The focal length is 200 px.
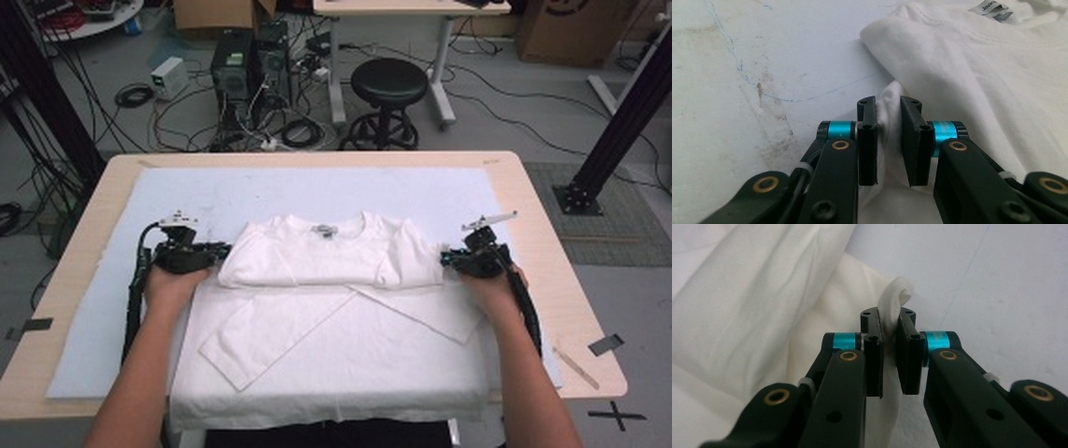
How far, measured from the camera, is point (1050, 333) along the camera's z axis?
0.358 ft

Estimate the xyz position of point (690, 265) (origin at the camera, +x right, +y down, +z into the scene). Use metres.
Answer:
(-0.122, -0.048, 0.137)

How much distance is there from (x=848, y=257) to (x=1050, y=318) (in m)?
0.124

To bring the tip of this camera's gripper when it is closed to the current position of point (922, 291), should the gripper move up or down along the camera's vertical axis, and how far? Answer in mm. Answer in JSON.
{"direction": "up", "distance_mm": 33}

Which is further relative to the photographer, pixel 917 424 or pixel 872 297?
pixel 872 297

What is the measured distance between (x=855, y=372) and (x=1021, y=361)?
0.092m

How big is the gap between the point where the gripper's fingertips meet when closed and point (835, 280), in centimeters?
5.3

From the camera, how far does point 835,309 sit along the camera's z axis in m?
0.117

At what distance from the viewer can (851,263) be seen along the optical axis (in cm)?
13.0

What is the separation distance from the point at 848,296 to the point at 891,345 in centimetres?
4.1

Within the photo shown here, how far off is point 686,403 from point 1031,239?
0.227 metres

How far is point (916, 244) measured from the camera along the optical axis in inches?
5.40

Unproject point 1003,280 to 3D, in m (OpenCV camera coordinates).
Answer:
(0.082, -0.034, 0.123)

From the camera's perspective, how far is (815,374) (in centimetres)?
7.2

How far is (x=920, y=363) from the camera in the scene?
8.4 cm

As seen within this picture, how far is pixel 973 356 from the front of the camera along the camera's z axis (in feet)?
0.351

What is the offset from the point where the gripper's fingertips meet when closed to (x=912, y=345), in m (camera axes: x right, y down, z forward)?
(0.008, -0.003, -0.032)

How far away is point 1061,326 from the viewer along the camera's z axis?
110mm

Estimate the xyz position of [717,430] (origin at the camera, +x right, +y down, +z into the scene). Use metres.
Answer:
(-0.075, 0.046, 0.099)

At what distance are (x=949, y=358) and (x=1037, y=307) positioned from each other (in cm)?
8.4

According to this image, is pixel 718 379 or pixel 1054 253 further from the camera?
pixel 1054 253

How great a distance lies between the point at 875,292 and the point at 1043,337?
9.4cm

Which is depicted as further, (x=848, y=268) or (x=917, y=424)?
(x=848, y=268)

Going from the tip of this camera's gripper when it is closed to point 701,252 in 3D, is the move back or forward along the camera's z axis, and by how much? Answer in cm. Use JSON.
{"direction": "forward", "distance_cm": 3.0}

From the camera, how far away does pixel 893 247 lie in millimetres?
137
